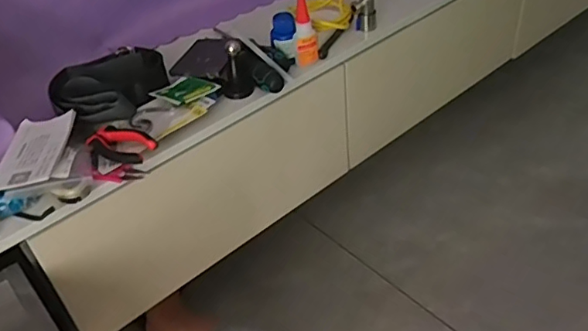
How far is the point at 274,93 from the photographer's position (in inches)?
29.39

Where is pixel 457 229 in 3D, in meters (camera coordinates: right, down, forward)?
(0.332, 0.129, 1.134)

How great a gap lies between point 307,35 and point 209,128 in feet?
0.64

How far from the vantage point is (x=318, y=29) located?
0.80 m

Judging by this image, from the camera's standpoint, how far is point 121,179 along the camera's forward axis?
2.109 ft

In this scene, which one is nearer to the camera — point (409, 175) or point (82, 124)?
point (82, 124)

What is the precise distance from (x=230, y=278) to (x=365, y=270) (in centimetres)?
26.6

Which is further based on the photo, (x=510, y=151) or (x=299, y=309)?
(x=510, y=151)

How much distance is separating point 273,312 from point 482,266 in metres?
0.41

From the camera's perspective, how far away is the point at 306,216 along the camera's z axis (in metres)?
1.19

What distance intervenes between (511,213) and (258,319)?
574mm

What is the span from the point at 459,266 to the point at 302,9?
61.0 centimetres

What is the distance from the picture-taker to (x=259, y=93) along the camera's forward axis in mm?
748

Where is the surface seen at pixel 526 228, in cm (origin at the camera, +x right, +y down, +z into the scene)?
(47.2, 12.8, 113.7)

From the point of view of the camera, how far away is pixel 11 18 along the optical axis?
72.5 centimetres

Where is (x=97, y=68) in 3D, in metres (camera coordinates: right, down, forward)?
(-0.272, -0.134, 0.753)

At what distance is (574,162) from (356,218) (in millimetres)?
508

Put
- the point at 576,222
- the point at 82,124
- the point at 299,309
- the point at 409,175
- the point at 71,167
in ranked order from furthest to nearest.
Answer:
the point at 409,175 > the point at 576,222 > the point at 299,309 > the point at 82,124 > the point at 71,167

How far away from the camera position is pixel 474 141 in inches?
53.04

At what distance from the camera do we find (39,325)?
573mm

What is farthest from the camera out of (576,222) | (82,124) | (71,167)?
(576,222)

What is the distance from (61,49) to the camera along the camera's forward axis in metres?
0.81
